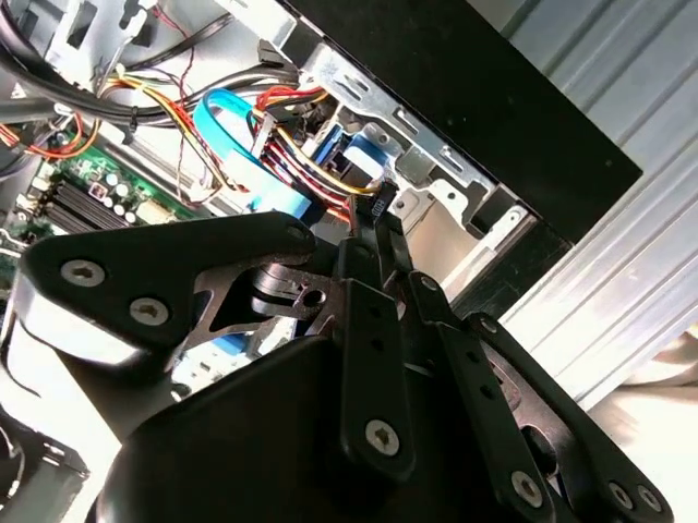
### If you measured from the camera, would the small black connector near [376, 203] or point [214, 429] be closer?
Point [214, 429]

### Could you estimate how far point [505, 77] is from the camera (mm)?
143 mm

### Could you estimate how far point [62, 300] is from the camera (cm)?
6.5 cm

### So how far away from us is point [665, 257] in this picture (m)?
0.359 m

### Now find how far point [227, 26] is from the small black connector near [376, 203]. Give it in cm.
21.0 cm

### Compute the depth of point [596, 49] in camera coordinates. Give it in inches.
11.8 in

